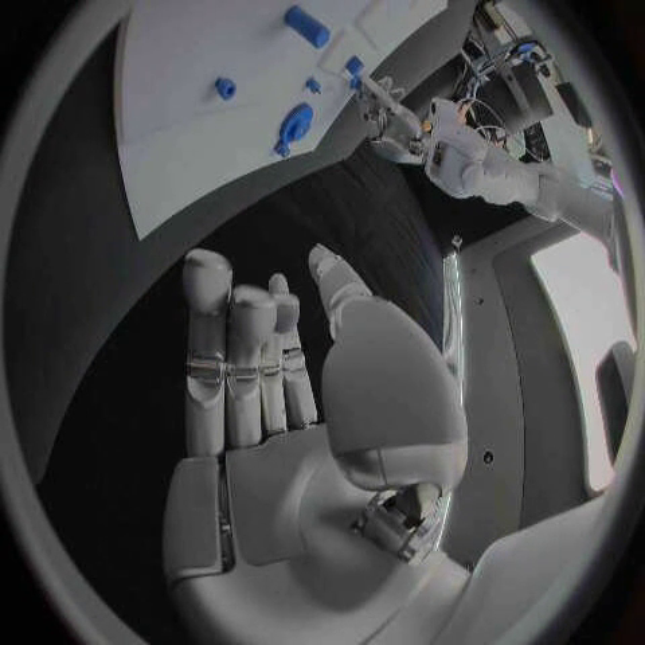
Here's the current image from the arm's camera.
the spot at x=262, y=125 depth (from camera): 16.7cm
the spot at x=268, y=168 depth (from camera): 28.6cm
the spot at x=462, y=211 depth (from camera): 170.0cm
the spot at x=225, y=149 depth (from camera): 15.3cm
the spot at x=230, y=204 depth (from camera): 27.5cm
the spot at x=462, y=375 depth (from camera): 124.4cm
